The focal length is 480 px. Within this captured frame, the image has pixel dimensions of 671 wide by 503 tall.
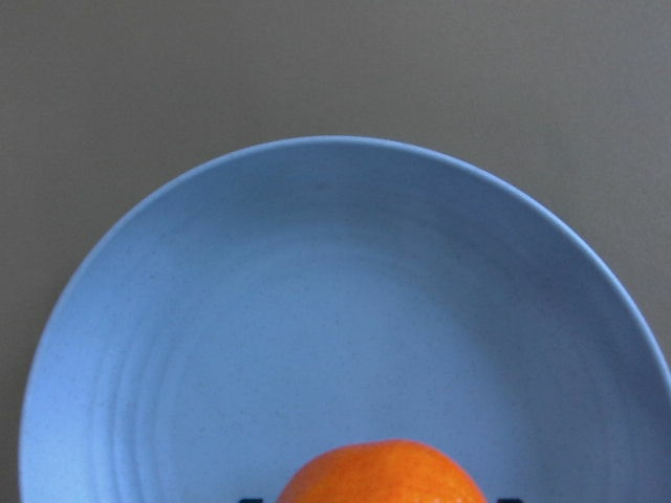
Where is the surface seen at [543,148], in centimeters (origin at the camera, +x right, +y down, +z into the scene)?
(7.7, -3.8, 18.1)

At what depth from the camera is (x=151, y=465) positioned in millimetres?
190

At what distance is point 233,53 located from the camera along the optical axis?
20.0 cm

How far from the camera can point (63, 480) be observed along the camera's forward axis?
0.587ft

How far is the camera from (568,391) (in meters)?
0.17

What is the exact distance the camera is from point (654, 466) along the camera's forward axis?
0.16 meters

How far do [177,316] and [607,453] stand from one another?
6.44 inches

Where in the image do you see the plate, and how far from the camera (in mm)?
(315, 314), 189 mm

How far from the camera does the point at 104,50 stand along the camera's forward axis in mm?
209

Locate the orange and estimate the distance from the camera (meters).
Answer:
(383, 474), 0.154 meters

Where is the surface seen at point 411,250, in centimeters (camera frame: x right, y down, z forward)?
(2.8, 0.0, 18.4)

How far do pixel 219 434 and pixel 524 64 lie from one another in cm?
18.7

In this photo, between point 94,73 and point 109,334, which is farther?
point 94,73

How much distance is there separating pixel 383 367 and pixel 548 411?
0.06 metres

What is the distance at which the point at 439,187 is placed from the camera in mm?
170

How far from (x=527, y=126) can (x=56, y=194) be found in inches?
7.77

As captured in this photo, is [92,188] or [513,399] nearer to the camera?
[513,399]

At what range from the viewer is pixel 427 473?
0.16m

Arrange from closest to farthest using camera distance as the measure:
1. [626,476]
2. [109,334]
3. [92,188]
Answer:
1. [626,476]
2. [109,334]
3. [92,188]
